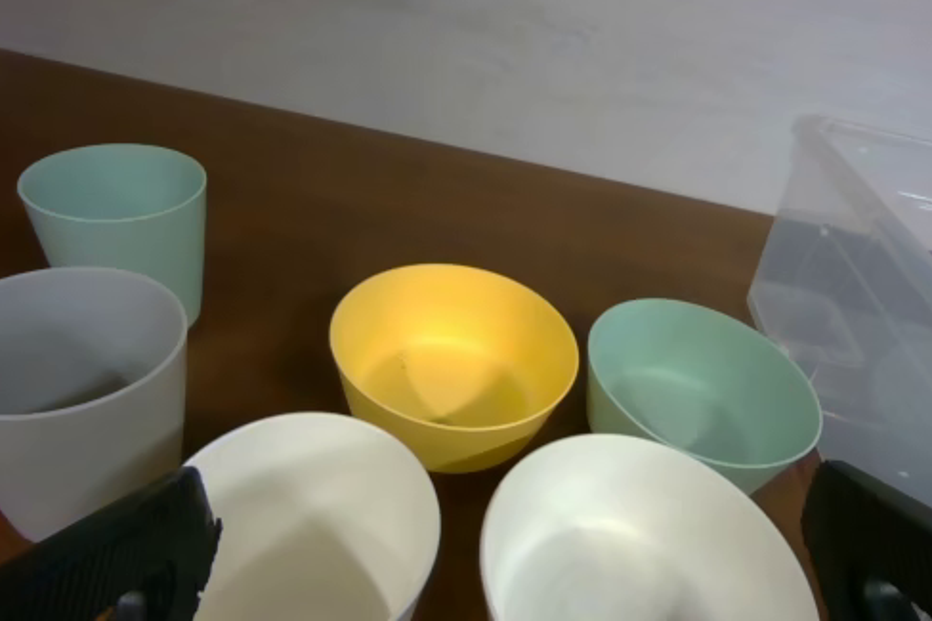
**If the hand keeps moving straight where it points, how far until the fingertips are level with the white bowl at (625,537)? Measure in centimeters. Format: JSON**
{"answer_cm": 12.3}

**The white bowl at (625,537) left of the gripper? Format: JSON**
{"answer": false}

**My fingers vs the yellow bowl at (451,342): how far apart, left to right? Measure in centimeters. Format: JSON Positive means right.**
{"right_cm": -3.7}

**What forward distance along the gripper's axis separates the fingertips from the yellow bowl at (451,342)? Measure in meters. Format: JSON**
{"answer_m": 0.236}

